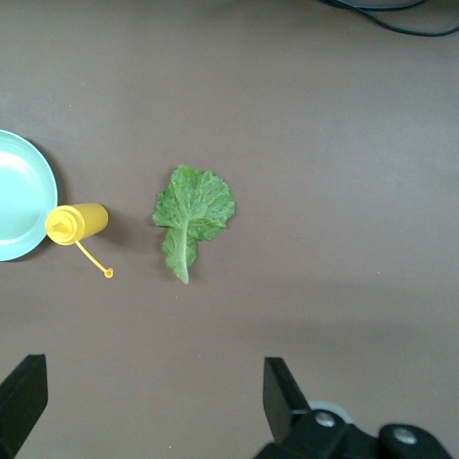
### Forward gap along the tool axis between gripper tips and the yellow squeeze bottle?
10.5 in

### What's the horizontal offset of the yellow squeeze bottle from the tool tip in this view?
4.5 in left

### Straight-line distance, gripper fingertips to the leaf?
15.8 in

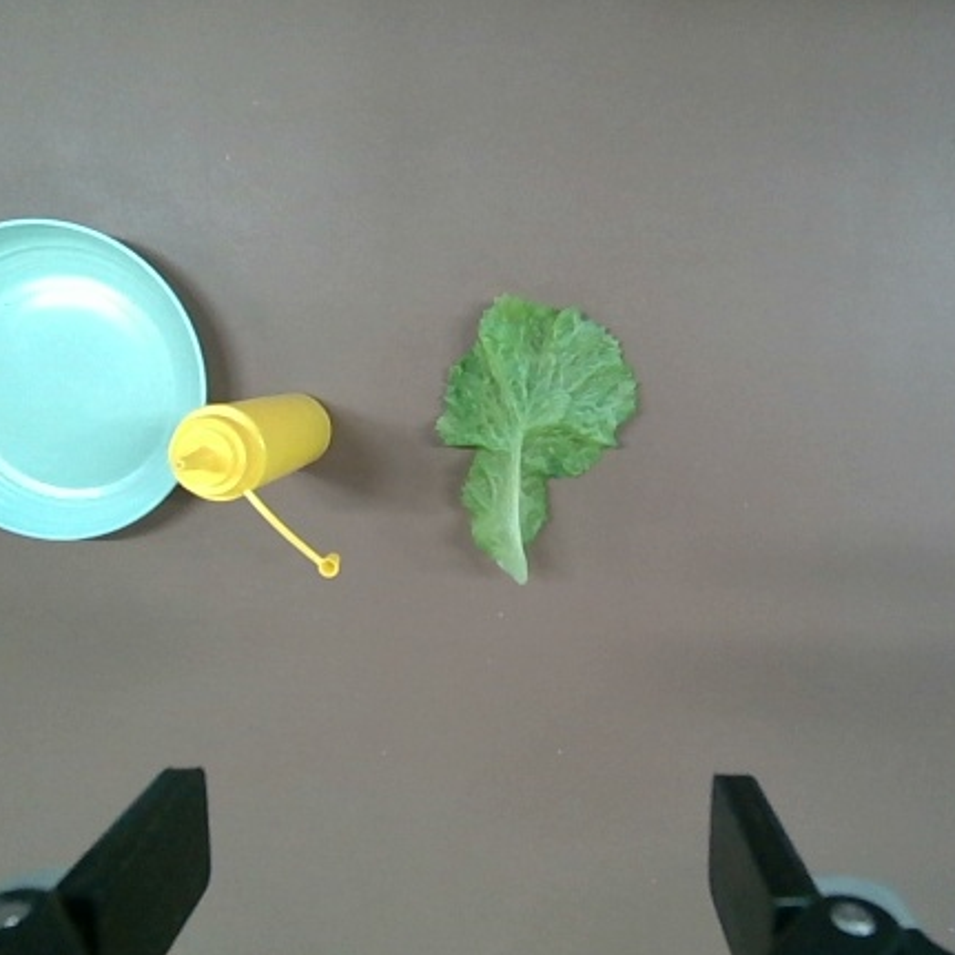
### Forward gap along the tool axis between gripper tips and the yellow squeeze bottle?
9.8 in

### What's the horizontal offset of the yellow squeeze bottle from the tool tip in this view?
4.9 in left

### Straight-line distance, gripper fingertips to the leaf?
15.0 in

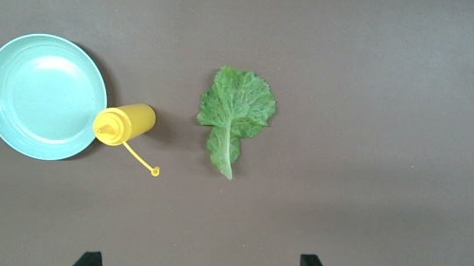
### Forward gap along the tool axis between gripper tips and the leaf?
14.7 in

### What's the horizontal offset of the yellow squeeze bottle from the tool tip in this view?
4.7 in left

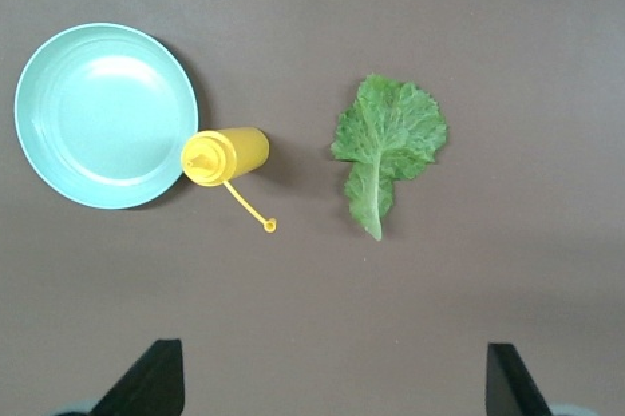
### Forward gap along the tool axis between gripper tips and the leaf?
15.6 in

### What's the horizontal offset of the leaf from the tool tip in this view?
1.4 in right

